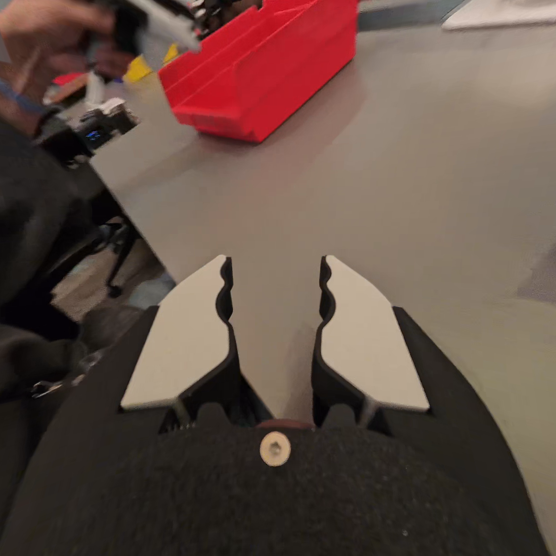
pixel [528, 285]-pixel [45, 163] closer to camera: pixel [528, 285]
range offset pixel [503, 2] behind the bin at pixel [264, 67]: 49mm
camera range to pixel [38, 355]: 242mm
range to pixel [112, 77]: 331mm
sensor-to-pixel [180, 292] distance: 97mm
pixel [268, 152] range from camera: 359mm
